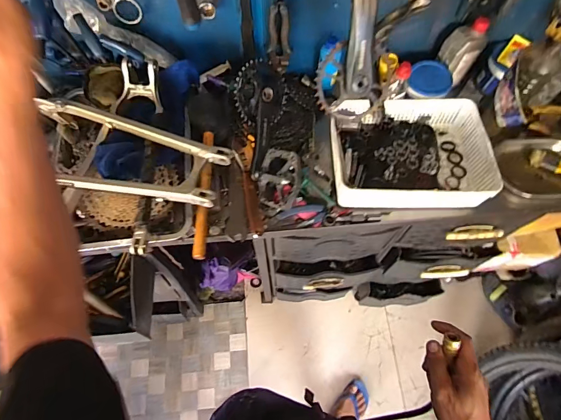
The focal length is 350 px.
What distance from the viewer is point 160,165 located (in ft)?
2.343

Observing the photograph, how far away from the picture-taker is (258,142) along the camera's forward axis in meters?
0.747

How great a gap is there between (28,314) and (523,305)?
1.645m

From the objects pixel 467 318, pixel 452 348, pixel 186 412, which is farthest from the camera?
pixel 467 318

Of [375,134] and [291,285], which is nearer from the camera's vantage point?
[375,134]

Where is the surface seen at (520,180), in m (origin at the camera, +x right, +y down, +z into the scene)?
(0.579, -0.072, 0.850)

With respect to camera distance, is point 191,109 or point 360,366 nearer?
point 191,109

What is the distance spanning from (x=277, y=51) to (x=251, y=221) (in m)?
0.410

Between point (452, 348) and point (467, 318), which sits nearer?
point (452, 348)

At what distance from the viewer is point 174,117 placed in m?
0.738

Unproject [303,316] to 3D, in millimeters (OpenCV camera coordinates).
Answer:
(99, 450, 1486)

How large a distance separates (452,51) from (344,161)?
0.354 meters

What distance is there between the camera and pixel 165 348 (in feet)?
4.734

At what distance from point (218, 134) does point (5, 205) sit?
49.9cm

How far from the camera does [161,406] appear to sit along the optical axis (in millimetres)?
1345

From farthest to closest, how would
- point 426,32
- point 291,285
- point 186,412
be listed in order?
1. point 186,412
2. point 291,285
3. point 426,32

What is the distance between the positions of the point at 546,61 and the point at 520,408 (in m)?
1.202

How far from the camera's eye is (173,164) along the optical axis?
0.729 metres

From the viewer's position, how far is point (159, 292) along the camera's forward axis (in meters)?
1.110

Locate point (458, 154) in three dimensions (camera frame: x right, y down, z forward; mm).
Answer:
(420, -131, 829)

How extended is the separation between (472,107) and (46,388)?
878 mm

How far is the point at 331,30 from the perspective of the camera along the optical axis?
2.574 ft

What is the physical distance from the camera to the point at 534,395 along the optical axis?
1.321 meters
